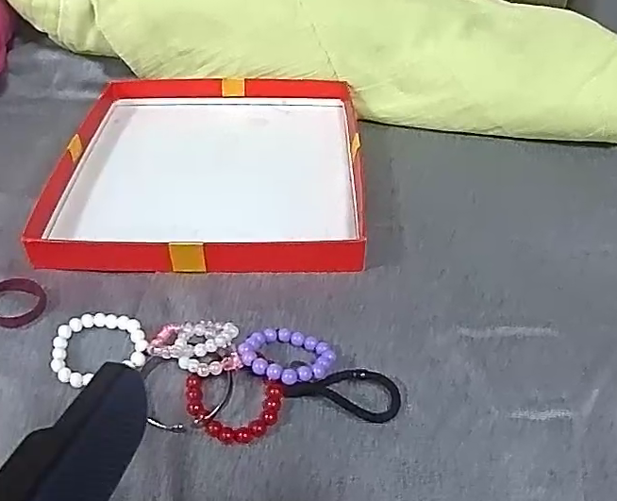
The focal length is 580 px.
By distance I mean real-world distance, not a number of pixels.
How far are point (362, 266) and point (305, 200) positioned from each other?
91 mm

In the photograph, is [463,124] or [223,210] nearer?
[223,210]

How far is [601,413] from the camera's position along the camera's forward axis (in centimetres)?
33.1

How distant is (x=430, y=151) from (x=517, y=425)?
320 millimetres

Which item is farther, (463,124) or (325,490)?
(463,124)

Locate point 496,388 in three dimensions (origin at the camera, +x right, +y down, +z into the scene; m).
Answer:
(0.117, 0.089, 0.350)

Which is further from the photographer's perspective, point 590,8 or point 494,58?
point 590,8

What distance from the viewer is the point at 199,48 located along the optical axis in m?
0.60

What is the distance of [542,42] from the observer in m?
0.58

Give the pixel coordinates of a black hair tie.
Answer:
(363, 397)

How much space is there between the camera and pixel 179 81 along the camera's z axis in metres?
0.60

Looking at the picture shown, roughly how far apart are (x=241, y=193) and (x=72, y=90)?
0.34 m

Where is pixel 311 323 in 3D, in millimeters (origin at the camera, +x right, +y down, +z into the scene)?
(2, 49, 392)

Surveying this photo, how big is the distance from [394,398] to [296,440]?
0.211 ft

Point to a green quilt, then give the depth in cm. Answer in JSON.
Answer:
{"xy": [335, 32], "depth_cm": 58.3}

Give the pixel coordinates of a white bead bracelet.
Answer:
(96, 346)

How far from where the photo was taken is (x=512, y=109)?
57.3cm

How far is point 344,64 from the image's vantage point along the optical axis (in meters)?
0.59

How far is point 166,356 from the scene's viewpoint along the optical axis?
1.141 ft

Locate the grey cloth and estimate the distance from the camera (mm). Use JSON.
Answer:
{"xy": [512, 290], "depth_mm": 418}

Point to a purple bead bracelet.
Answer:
(288,351)

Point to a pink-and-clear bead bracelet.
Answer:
(199,346)

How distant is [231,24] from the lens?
58.3 cm
